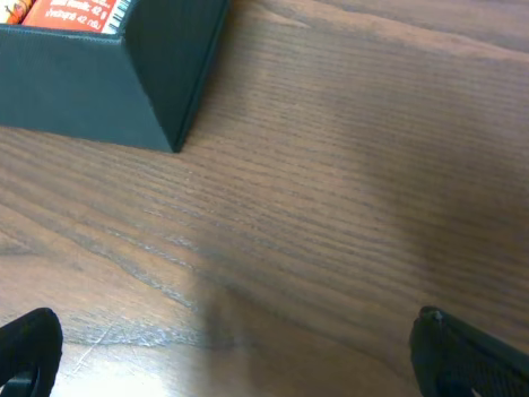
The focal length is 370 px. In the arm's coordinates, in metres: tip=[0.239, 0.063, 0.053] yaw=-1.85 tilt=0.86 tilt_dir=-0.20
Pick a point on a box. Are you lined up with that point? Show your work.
Box: at (87, 85)
Where the gripper would land if lowered vertically: (246, 349)
Error right in the picture ≈ -0.062 m
Error up in the picture ≈ 0.100 m
Picture right, in the arm's axes = (cos(yaw), sin(yaw)) = (cos(-1.85), sin(-1.85)) = (-0.276, -0.961)
Picture up, in the arm's axes = (-sin(yaw), cos(yaw)) = (0.961, -0.276)
Move = error right · picture right + error up · picture up = -0.062 · (-0.276, -0.961) + 0.100 · (0.961, -0.276) = (0.113, 0.032) m
New position = tip + move = (0.239, 0.063) + (0.113, 0.032) = (0.352, 0.095) m
Length of the move = √(0.113² + 0.032²) = 0.117 m
Lined up (within 0.02 m)? 0.117 ≥ 0.02, so no
